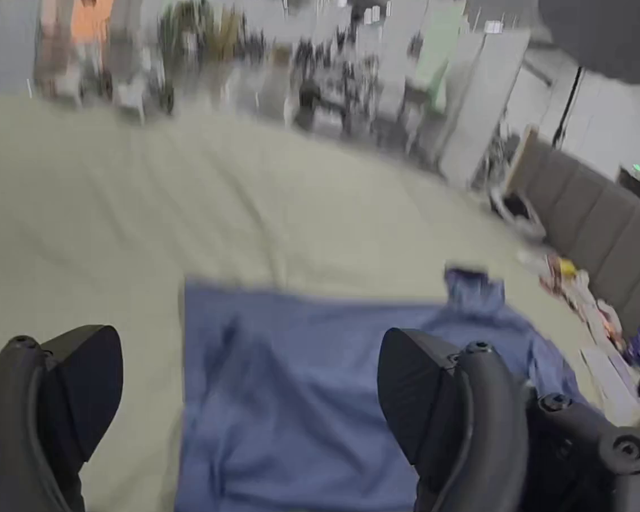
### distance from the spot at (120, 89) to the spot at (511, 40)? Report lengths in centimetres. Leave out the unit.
340.5

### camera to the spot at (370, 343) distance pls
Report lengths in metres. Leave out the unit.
0.413

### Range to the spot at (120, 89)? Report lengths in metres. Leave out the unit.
0.818

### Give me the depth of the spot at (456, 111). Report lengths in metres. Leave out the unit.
3.463

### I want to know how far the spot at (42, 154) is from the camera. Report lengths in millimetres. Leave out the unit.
417

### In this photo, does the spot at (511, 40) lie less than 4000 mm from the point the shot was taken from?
yes

